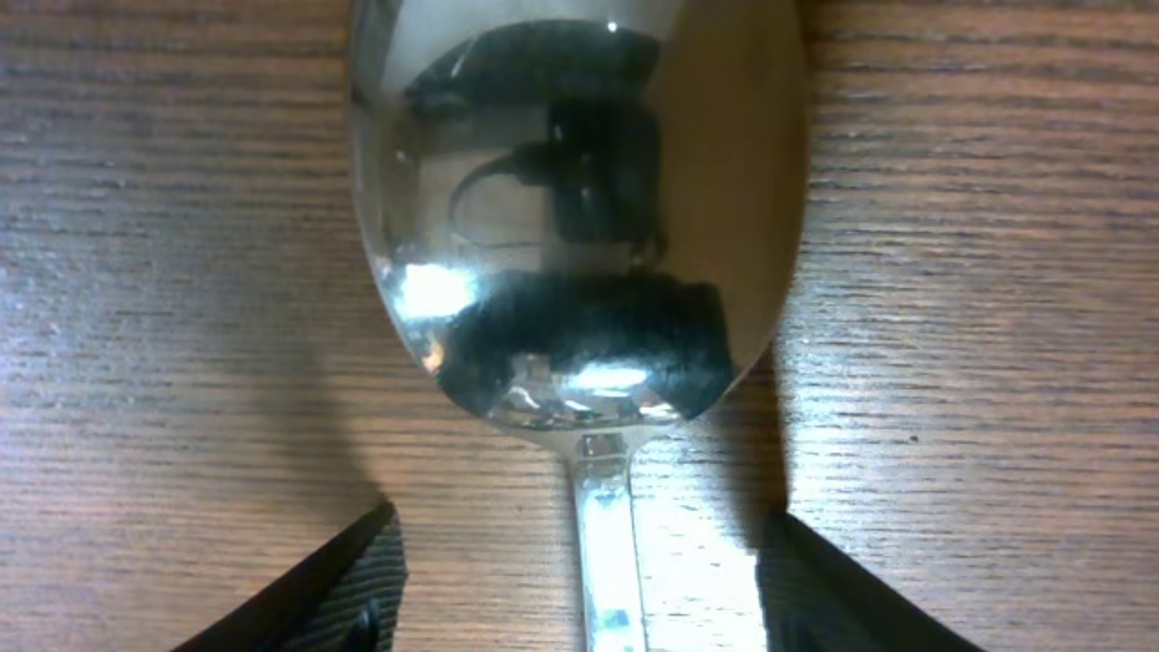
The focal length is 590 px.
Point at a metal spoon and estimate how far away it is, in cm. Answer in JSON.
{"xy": [582, 127], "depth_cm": 5.7}
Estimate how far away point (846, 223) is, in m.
0.069
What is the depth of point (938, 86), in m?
0.062
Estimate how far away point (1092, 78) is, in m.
0.061
